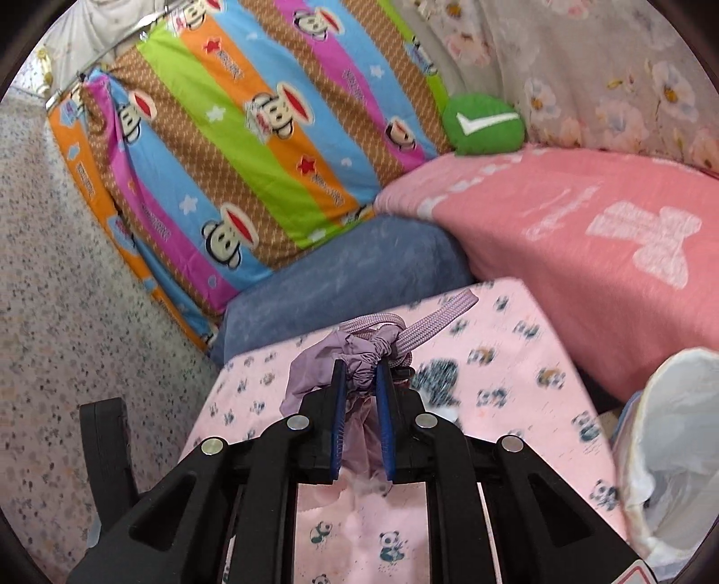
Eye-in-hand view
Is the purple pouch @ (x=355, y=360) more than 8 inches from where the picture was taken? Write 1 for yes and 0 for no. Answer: 0
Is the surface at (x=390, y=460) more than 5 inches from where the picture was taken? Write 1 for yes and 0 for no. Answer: 0
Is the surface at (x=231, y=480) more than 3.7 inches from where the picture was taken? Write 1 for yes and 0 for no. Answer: 0
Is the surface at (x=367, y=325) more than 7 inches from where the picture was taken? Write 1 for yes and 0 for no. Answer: 0
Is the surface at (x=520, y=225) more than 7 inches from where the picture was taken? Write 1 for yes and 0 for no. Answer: 1
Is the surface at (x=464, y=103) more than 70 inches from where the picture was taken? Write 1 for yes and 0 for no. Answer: 0
